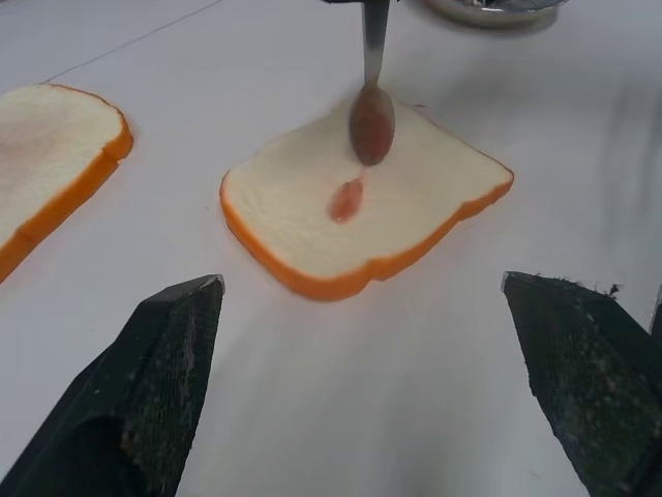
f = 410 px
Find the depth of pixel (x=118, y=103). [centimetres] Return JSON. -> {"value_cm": 26.5}
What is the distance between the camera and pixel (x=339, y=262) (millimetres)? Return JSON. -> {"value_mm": 178}
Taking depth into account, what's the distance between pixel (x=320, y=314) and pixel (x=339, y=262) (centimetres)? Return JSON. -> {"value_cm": 2.4}
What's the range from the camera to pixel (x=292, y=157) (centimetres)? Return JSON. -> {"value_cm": 22.3}
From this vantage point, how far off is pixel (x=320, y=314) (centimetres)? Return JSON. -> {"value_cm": 17.3}
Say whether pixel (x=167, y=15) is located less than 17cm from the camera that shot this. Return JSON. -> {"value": false}
